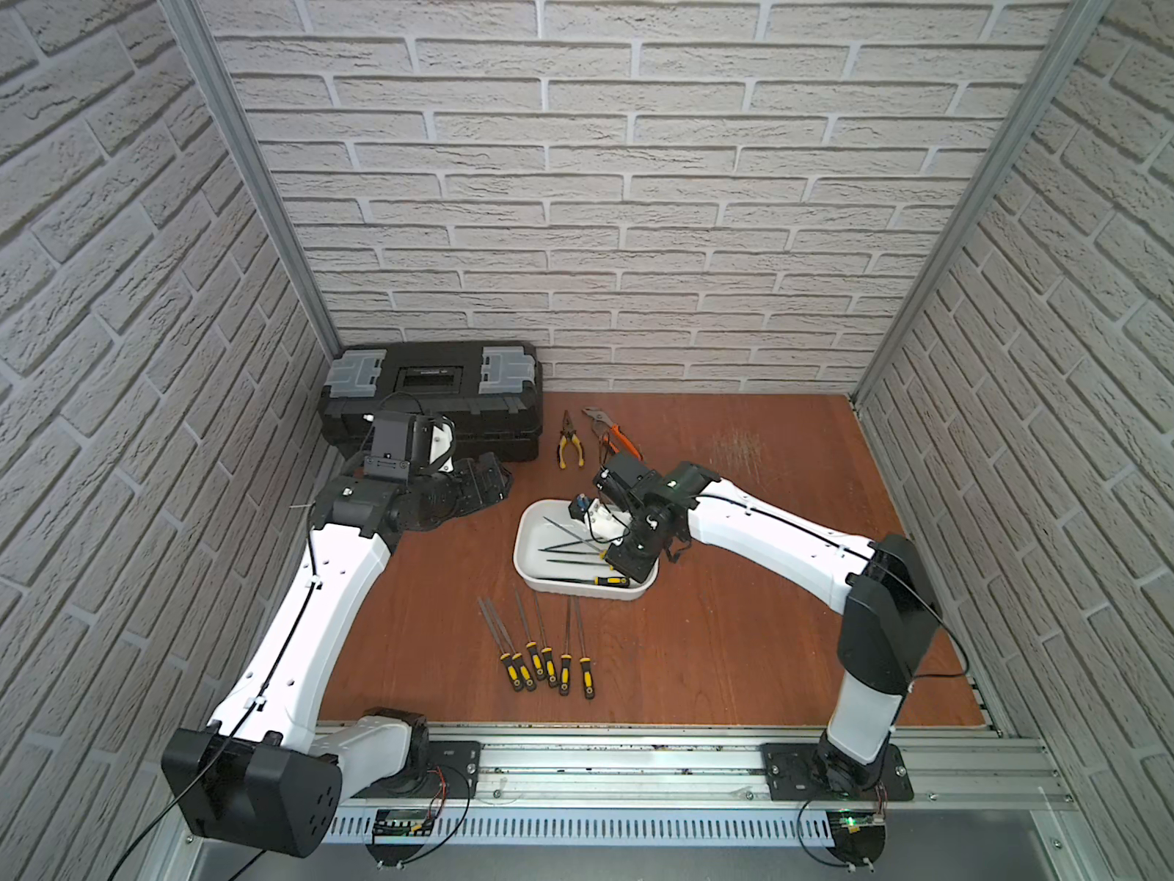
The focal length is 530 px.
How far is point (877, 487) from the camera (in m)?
1.08
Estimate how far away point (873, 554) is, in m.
0.49
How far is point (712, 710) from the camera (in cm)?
81.6
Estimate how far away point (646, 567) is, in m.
0.75
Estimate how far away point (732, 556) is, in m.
0.58
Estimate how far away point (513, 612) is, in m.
0.91
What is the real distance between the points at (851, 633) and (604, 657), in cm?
46.4
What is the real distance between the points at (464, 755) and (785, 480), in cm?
77.0
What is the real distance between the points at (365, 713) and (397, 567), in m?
0.32
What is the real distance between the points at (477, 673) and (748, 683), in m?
0.43
